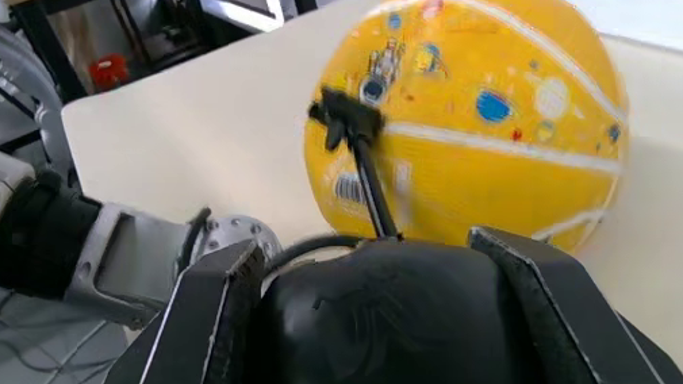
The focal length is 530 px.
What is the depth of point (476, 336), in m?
0.070
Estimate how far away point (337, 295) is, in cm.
7.5
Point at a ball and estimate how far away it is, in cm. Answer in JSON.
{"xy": [497, 91], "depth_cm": 22.2}
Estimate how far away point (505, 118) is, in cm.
22.2
